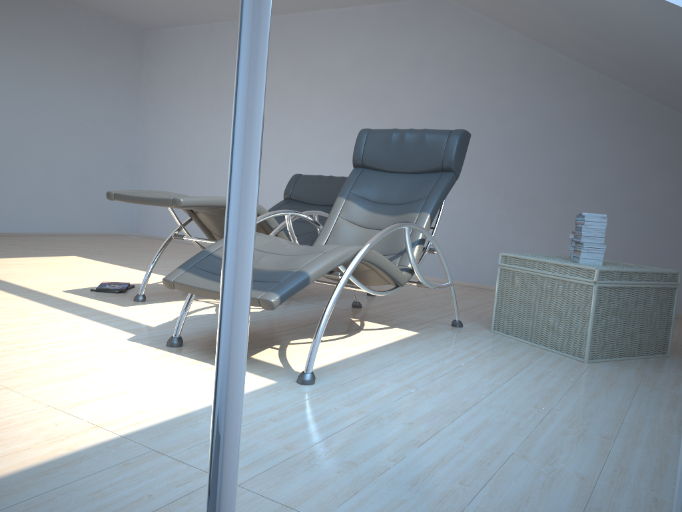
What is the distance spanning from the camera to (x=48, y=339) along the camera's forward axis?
272cm

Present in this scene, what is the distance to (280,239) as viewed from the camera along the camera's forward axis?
9.95 feet

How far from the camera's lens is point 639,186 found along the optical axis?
519 centimetres

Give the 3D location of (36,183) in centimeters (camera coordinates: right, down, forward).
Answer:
(-379, -90, 735)

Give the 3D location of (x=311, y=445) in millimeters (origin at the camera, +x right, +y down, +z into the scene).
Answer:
(-90, 574, 1794)

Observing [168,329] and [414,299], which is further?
[414,299]

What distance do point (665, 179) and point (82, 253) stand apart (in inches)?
220

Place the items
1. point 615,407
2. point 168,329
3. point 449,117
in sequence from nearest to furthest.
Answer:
point 615,407 → point 168,329 → point 449,117

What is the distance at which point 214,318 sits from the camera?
11.4 ft

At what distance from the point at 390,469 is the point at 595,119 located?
4657 millimetres

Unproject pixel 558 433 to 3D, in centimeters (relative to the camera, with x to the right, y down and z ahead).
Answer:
(76, 62, 208)

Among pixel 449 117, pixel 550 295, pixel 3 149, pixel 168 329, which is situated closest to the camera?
pixel 168 329

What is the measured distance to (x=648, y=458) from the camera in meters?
1.91

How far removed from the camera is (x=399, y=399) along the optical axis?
2288 mm

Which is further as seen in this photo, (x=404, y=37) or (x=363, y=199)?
(x=404, y=37)

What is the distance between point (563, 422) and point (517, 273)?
1.53m

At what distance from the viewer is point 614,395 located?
2.60 metres

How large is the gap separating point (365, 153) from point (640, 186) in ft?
9.19

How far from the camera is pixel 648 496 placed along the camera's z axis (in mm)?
1643

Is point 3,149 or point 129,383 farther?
point 3,149

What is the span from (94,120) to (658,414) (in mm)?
7605

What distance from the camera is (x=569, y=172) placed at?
5494 millimetres

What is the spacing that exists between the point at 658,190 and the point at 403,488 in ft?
14.9
